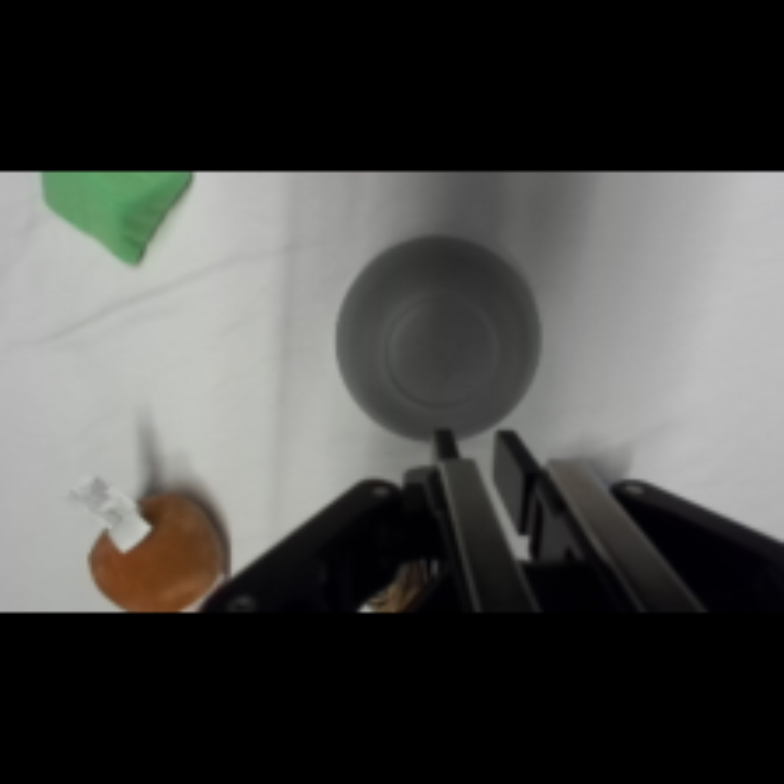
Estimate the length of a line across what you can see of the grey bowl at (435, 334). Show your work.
Real size ≈ 15.6 cm
Edge pixels: (337, 339), (540, 339)
Size in pixels = 540 − 337 = 203 px
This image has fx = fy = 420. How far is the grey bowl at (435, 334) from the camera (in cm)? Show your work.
Distance from the camera = focal length × real size / size in pixels = 420 × 15.6 / 203 = 32.3 cm
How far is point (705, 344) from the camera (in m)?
0.360
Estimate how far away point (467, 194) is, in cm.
34.0
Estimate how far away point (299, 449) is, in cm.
39.1
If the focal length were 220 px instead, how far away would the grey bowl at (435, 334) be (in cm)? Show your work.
Distance from the camera = focal length × real size / size in pixels = 220 × 15.6 / 203 = 16.9 cm
